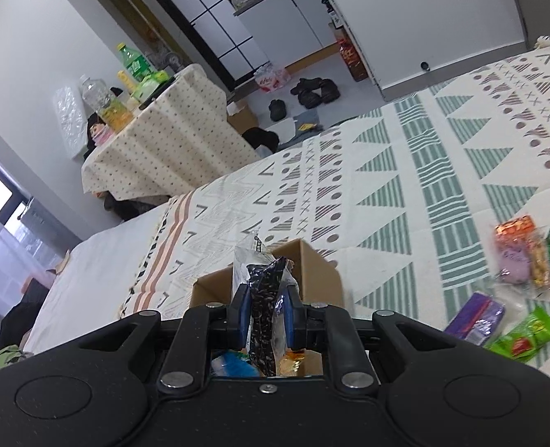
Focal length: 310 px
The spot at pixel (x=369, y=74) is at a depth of 1539 mm.
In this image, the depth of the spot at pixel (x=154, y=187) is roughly 942 mm.
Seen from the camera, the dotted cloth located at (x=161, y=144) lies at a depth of 837 mm.
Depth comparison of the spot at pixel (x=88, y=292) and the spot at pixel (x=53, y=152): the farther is the spot at pixel (x=53, y=152).
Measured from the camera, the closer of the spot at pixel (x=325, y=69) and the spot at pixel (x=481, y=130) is the spot at pixel (x=481, y=130).
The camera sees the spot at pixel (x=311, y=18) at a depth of 2070 mm.
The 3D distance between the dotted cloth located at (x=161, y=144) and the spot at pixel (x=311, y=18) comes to 1988 mm.
